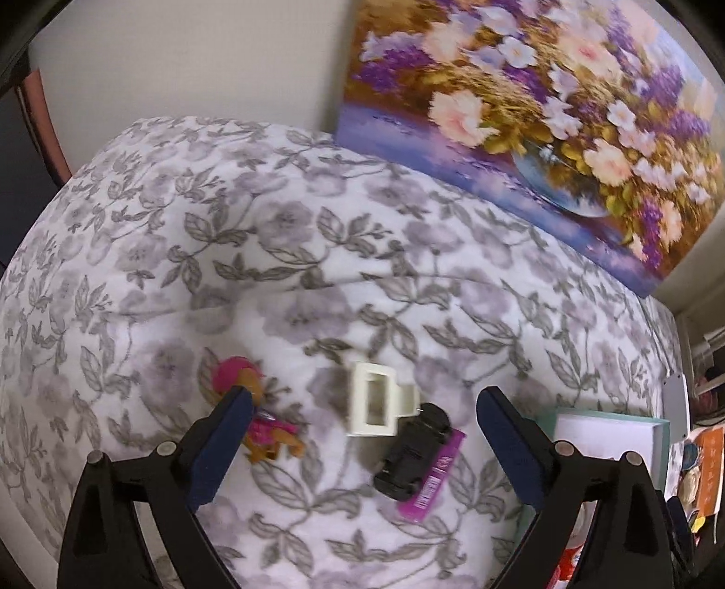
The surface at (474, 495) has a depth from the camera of 17.8 centimetres.
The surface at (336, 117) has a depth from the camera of 38.7 centimetres.
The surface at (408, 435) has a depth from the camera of 17.9 centimetres.
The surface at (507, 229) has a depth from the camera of 32.8 centimetres.
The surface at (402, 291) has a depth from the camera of 24.7 centimetres.
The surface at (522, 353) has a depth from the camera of 24.6 centimetres.
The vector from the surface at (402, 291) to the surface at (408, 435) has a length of 12.1 centimetres.
